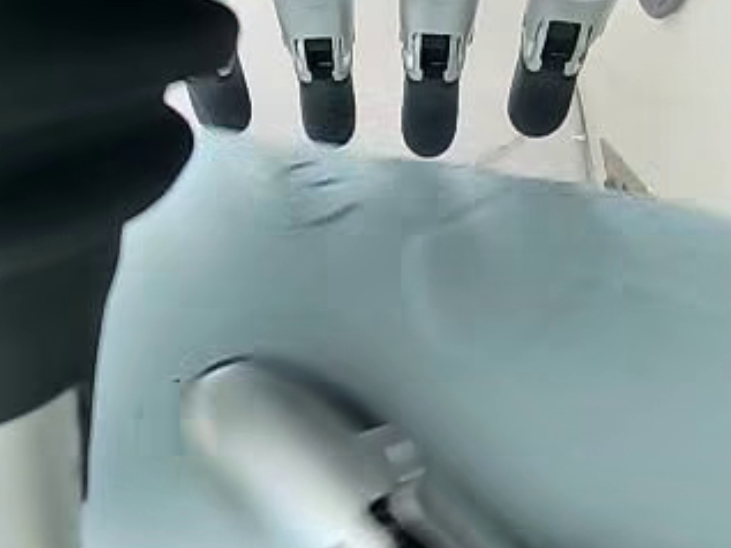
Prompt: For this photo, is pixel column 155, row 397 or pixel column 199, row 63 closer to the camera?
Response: Pixel column 199, row 63 is closest.

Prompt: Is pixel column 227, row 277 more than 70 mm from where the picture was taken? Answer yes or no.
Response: Yes

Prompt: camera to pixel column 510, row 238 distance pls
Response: The camera is 131 mm from pixel column 510, row 238.

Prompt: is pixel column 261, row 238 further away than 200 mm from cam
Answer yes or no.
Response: No

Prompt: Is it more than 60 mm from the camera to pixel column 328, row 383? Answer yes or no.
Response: Yes

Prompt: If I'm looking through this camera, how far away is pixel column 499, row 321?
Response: 124 mm from the camera.

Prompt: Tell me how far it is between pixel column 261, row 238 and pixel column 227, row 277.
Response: Straight line: 10 mm.

